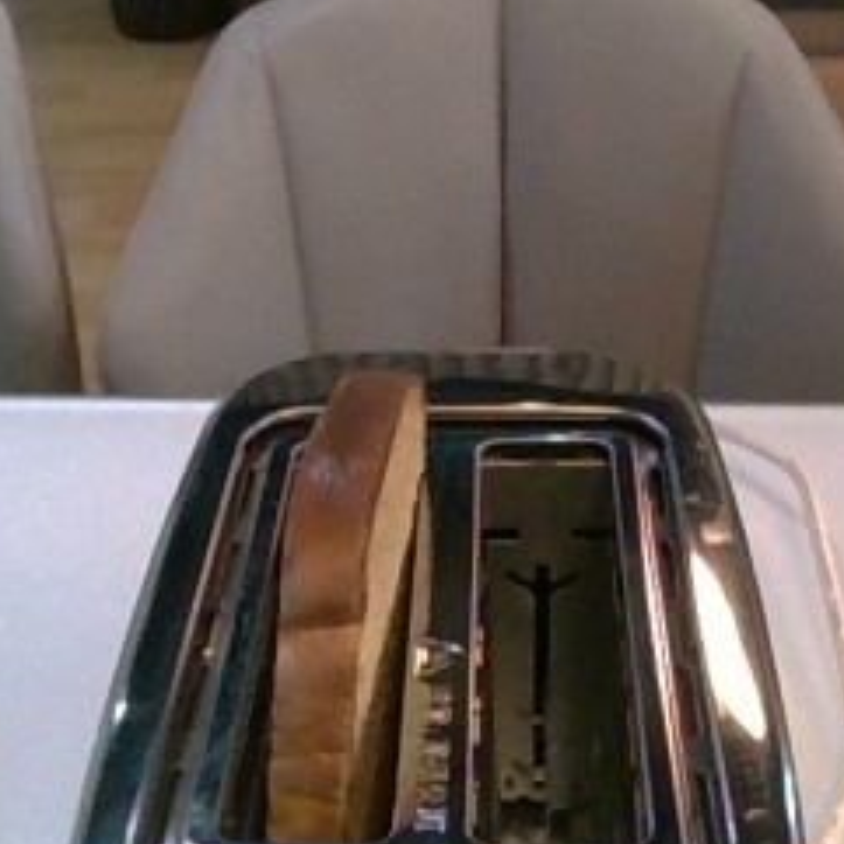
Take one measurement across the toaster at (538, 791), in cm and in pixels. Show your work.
Actual span ≈ 15.1 cm
Endpoints: (89, 791), (793, 791)
Apparent span = 793 - 89 = 704 px
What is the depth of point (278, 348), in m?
0.884
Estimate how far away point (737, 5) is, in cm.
88.8
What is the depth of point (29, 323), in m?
0.893
